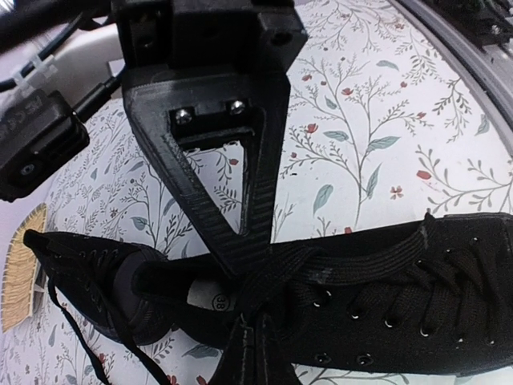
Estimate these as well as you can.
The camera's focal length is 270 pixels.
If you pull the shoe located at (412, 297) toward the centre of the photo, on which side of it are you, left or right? left
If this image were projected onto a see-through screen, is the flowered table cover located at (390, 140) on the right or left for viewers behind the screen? left
